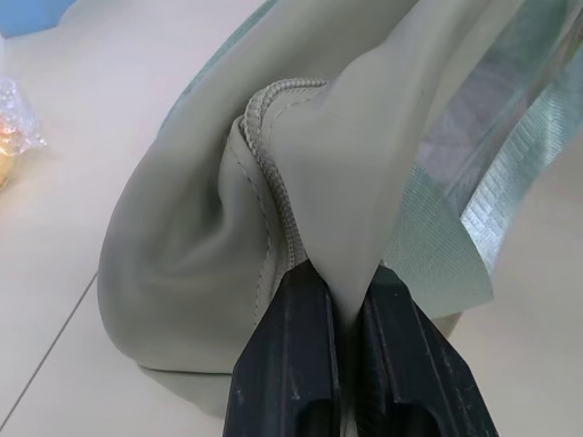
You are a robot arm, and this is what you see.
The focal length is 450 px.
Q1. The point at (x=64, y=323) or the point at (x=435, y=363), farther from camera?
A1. The point at (x=64, y=323).

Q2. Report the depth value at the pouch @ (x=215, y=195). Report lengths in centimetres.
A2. Approx. 9.6 cm.

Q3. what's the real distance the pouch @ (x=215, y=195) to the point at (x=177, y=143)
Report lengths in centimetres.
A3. Approx. 1.3 cm.

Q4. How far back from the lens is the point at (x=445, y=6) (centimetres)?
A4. Approx. 8.7 cm.

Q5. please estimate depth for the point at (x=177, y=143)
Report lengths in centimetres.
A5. Approx. 9.3 cm.

